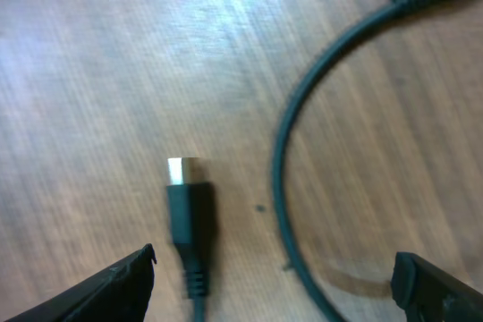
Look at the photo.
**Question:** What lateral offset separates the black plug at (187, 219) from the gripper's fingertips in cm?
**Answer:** 3.2 left

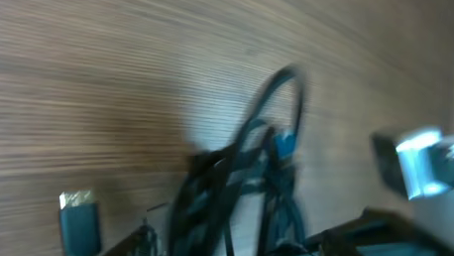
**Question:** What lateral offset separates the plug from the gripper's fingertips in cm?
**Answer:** 9.7 left

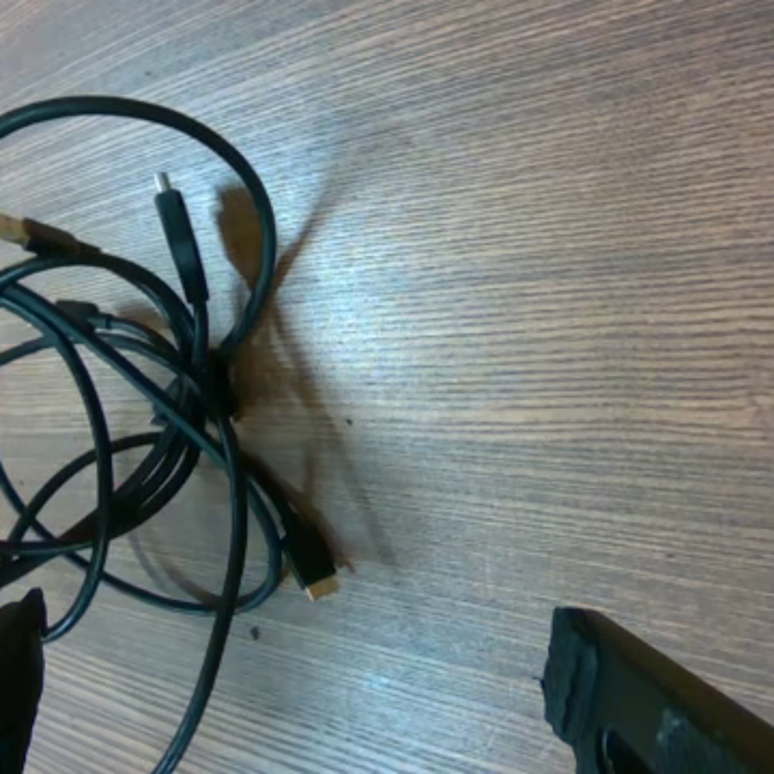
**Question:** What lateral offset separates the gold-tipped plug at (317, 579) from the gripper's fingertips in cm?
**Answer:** 0.4 right

